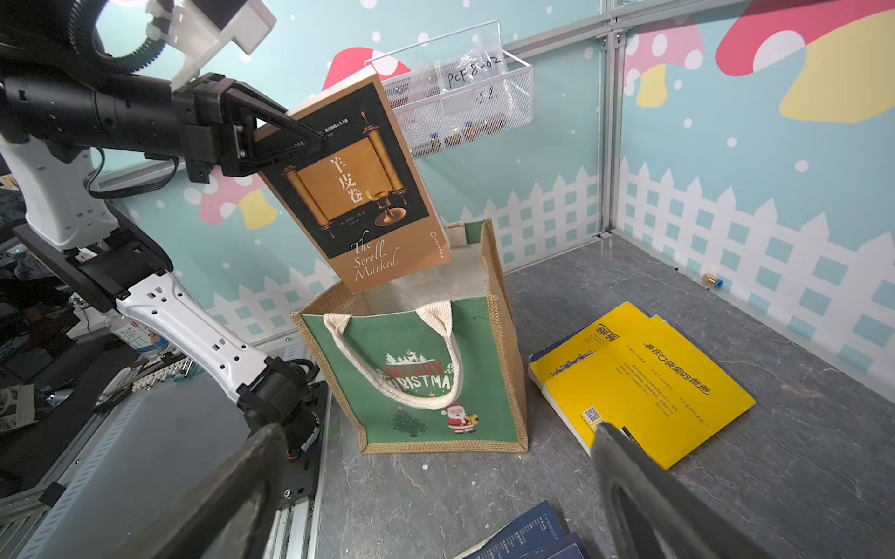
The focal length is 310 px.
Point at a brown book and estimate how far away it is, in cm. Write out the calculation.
Pixel: (352, 193)
Opposite edges: (291, 215), (413, 162)
Size in the image = √((413 − 291)² + (215 − 162)²) = 133 px
True size ≈ 14.2 cm
Depth = focal length × true size ÷ size in the image = 310 × 14.2 ÷ 133 = 33.1 cm
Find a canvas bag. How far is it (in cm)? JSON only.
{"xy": [415, 346], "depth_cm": 35.3}
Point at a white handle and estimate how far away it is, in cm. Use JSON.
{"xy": [436, 315], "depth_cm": 31.8}
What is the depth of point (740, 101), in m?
0.465
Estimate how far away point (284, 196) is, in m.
0.324
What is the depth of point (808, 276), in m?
0.445
